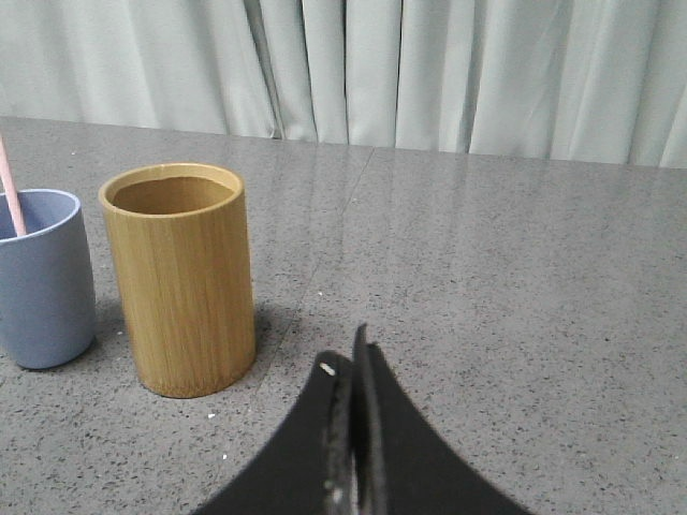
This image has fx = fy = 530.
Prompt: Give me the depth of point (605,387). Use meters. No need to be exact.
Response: Somewhere near 0.35 meters.

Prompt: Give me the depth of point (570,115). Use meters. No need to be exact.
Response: Somewhere near 0.73 meters.

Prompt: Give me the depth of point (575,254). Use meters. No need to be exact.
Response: Somewhere near 0.51 meters.

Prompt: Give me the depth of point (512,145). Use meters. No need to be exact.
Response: Somewhere near 0.76 meters.

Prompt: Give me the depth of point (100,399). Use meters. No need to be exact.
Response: Somewhere near 0.34 meters.

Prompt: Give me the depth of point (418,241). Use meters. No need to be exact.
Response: Somewhere near 0.53 meters.

